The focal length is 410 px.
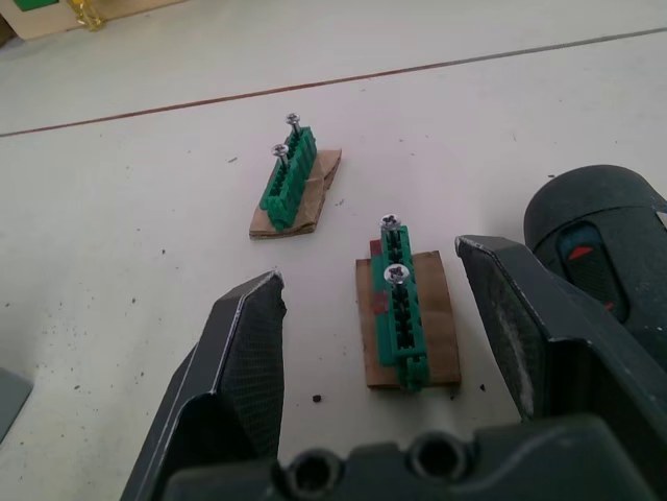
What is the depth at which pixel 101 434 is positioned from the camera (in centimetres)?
11.9

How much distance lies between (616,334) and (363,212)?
0.298ft

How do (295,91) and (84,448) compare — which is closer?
(84,448)

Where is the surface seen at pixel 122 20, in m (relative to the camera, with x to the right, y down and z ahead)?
(-0.198, -0.210, 0.371)

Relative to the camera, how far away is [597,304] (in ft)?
0.234

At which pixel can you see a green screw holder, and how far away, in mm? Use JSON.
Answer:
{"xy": [399, 303], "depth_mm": 104}

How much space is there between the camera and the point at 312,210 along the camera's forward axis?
146 millimetres

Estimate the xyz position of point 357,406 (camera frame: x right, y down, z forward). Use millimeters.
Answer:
(5, 39, 102)

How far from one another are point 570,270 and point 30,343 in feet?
0.569

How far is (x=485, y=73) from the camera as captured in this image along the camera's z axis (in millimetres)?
193

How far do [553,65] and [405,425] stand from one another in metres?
0.180

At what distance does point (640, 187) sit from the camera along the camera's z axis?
10.4cm

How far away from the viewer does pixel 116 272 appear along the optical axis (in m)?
0.155

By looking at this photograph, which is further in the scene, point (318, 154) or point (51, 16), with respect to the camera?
point (51, 16)

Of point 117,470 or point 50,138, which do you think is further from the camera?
point 50,138

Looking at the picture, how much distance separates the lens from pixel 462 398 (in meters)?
0.099

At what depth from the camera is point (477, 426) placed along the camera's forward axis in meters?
0.093

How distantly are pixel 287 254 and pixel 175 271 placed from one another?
0.043 m
